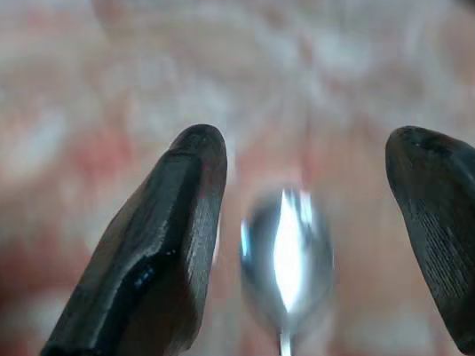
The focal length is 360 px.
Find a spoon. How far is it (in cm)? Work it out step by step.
Pixel: (286, 249)
Endpoints: (241, 275), (332, 275)
Apparent span = 332 - 241 = 91 px
Physical span ≈ 3.8 cm
Depth = focal length * physical span / apparent span = 360 * 3.8 / 91 = 15.0 cm
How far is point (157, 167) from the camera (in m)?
0.072
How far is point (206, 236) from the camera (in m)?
0.076
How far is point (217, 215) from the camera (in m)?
0.094
